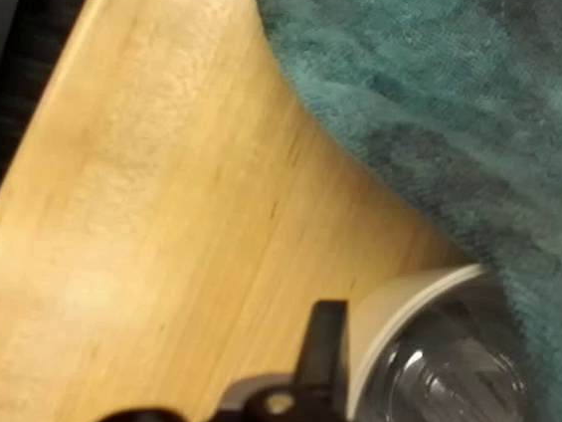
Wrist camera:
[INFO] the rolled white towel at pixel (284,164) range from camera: Not in the image
